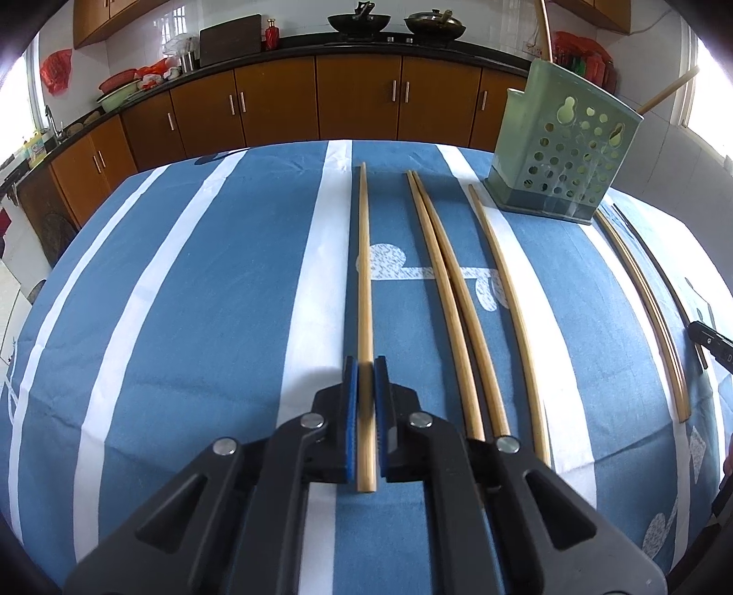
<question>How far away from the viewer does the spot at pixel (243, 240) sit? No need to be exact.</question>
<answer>18 cm</answer>
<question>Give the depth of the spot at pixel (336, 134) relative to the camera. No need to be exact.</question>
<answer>115 cm</answer>
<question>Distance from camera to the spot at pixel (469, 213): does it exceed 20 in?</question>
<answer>no</answer>
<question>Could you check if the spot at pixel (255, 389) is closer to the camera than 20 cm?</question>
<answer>yes</answer>
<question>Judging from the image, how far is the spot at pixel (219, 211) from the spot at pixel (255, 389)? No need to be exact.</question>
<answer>16 cm</answer>
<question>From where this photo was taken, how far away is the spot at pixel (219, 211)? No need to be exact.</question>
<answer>21 cm</answer>
